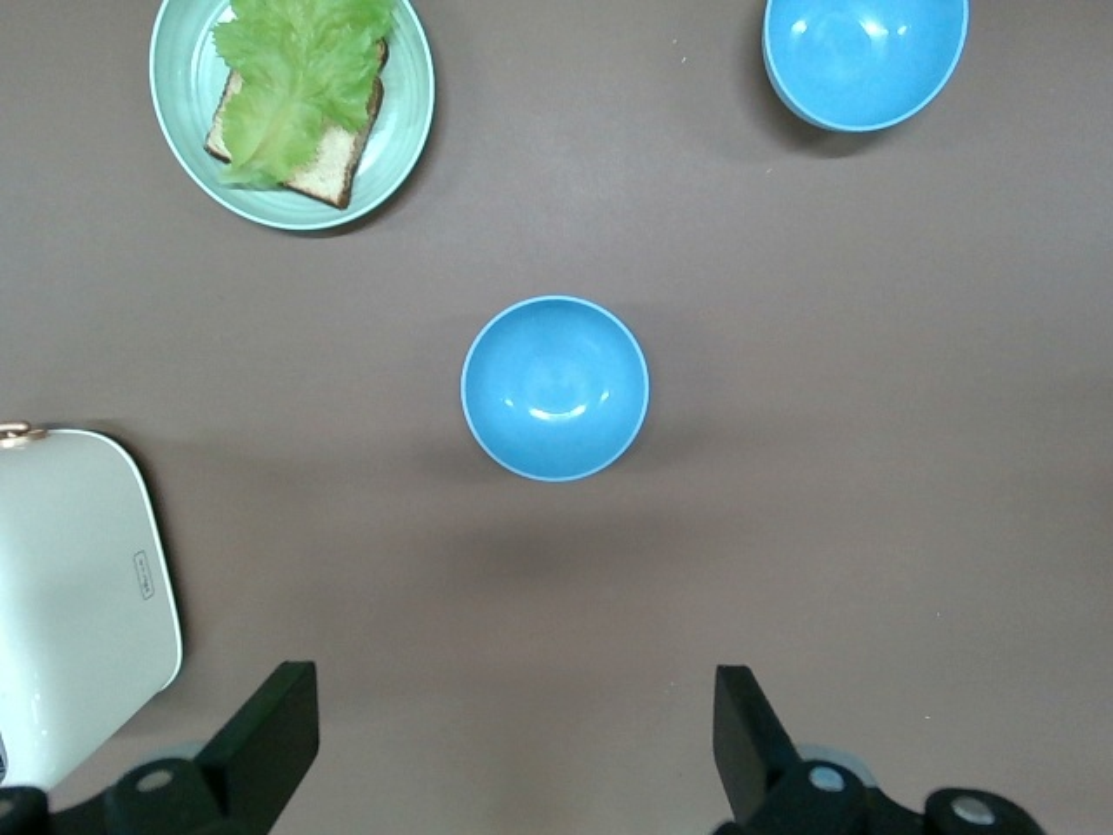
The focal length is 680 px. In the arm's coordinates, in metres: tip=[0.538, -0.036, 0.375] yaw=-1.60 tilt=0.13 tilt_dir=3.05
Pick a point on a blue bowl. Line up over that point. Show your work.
Blue bowl: at (553, 381)
Where the gripper would land: (551, 405)
Error right in the image ≈ 0.002 m
Error up in the image ≈ 0.017 m
Image right, in the arm's axes = (cos(yaw), sin(yaw)) = (cos(-1.60), sin(-1.60)) = (-0.029, -1.000)
Image up, in the arm's axes = (-sin(yaw), cos(yaw)) = (1.000, -0.029)
Move = error right × image right + error up × image up = 0.002 × (-0.029, -1.000) + 0.017 × (1.000, -0.029) = (0.017, -0.002) m
Target = tip + move = (0.538, -0.036) + (0.017, -0.002) = (0.555, -0.038) m
Length of the move = √(0.017² + (-0.002)²) = 0.017 m
Lined up before the move (within 0.02 m)? 0.017 < 0.02, so yes
